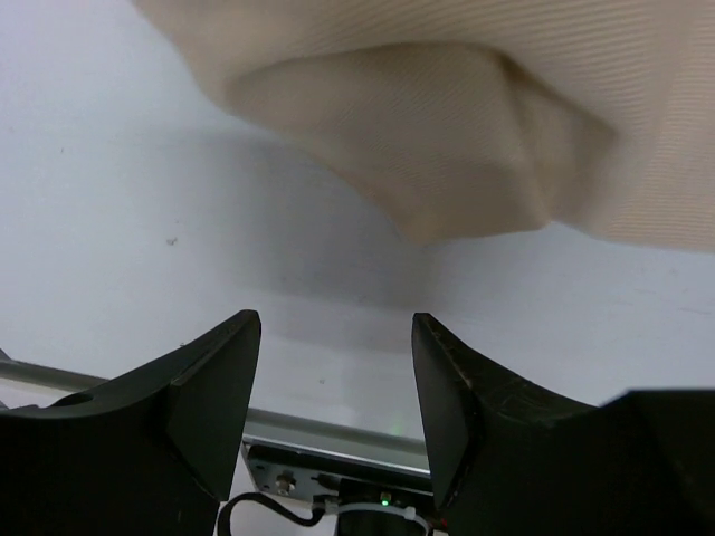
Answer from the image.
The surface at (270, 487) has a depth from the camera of 34.6 cm.
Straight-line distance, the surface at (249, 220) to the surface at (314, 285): 3.7 cm.
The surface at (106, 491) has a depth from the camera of 6.3 cm.
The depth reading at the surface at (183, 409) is 8.6 cm.
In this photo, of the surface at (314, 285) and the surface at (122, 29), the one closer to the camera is the surface at (122, 29).
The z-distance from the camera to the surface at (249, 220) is 15.7 cm.
